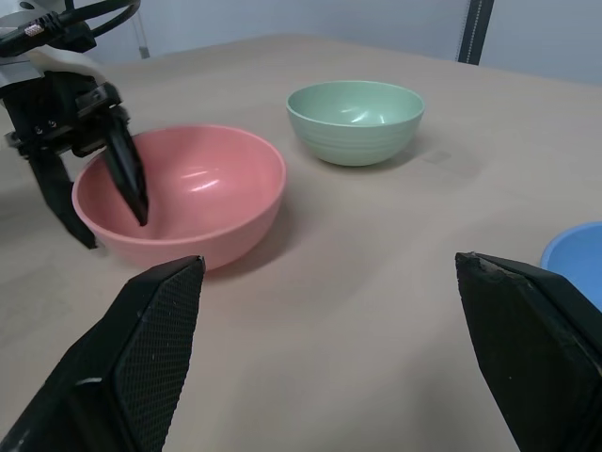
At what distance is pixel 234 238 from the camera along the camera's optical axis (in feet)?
0.68

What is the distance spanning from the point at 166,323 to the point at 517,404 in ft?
0.23

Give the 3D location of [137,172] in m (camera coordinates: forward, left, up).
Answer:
(0.240, 0.103, 0.034)

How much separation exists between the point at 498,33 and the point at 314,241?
792 millimetres

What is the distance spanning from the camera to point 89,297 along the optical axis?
22.5cm

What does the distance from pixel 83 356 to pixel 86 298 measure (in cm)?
19.1

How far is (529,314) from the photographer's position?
2.67 inches

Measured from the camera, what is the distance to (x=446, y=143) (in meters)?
0.39

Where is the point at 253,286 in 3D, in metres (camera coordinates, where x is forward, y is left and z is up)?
(0.227, 0.026, -0.037)

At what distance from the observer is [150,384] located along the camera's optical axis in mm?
66

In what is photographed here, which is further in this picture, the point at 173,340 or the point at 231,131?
the point at 231,131

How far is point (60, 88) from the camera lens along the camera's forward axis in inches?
8.37

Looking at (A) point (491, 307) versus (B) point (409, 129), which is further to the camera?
(B) point (409, 129)

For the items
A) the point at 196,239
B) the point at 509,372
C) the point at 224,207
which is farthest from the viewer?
the point at 224,207

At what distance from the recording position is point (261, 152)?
28.0cm

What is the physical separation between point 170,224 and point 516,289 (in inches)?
9.32

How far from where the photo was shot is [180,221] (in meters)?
0.27

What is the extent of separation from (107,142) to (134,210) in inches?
1.79

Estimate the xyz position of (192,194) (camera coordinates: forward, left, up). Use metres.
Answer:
(0.291, 0.081, 0.025)

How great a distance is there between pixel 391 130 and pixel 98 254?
0.24 m

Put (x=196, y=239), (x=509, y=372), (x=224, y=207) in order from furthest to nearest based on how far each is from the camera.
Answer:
(x=224, y=207), (x=196, y=239), (x=509, y=372)

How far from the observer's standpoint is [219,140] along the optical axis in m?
0.29
